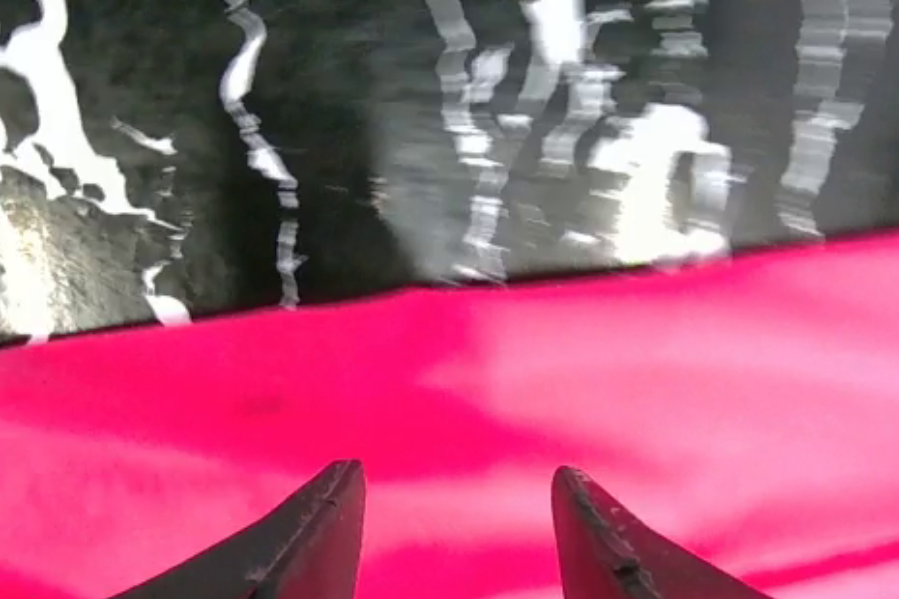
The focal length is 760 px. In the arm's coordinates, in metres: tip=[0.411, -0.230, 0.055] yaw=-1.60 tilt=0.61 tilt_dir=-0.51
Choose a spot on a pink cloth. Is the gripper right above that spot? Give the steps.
Pink cloth: at (843, 420)
Where the gripper would land: (410, 418)
Offset right in the picture ≈ 0.129 m
Offset up in the picture ≈ -0.012 m
Picture right, in the arm's axes = (cos(yaw), sin(yaw)) = (cos(-1.60), sin(-1.60)) = (-0.029, -1.000)
Picture up, in the arm's axes = (-sin(yaw), cos(yaw)) = (1.000, -0.029)
Move = offset right × picture right + offset up × picture up = 0.129 × (-0.029, -1.000) + (-0.012) × (1.000, -0.029) = (-0.016, -0.129) m
Target = tip + move = (0.411, -0.230) + (-0.016, -0.129) = (0.395, -0.359) m
Distance to move = √((-0.016)² + (-0.129)²) = 0.130 m
Lined up (within 0.02 m)? 0.130 ≥ 0.02, so no
